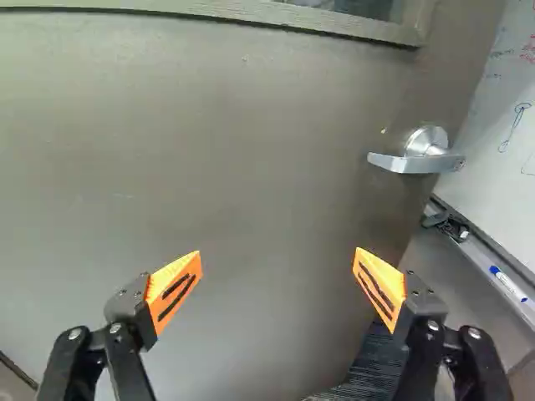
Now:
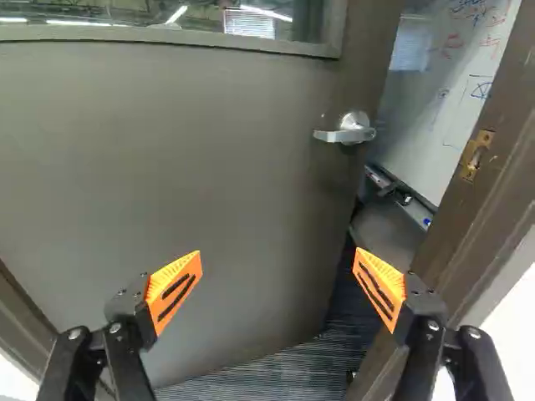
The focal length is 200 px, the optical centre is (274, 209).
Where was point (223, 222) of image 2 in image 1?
[232, 267]
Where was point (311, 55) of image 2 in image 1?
[380, 40]
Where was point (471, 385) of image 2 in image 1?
on the gripper
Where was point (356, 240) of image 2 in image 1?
hidden
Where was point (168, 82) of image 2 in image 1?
[159, 73]
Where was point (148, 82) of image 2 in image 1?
[127, 72]
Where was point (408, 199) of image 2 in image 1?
[465, 234]
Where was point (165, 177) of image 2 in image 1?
[153, 210]
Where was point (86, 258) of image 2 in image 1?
[52, 306]
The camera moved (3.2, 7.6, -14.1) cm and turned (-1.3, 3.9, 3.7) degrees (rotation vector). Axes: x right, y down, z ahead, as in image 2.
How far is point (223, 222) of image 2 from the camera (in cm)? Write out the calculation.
Same point in image 1: (232, 267)
Lens distortion: small
Corrected for the turn = (232, 267) rotated by (1.3, -3.9, -3.7) degrees = (222, 266)
Parallax in y = 266 - 222 = 44 px
Pixels from centre = 266 - 209 = 57 px
Depth = (focal length * move down - pixels from centre * move ahead) / parallax = (200 * 7.6 - 57 * (-14.1)) / 44 = (1520 - (-803.7)) / 44 = 2323.7 / 44 = 52.8 cm
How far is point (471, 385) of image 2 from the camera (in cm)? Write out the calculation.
Same point in image 1: it moves with the camera, so can't triangulate
Depth by eye: about 8.4 cm
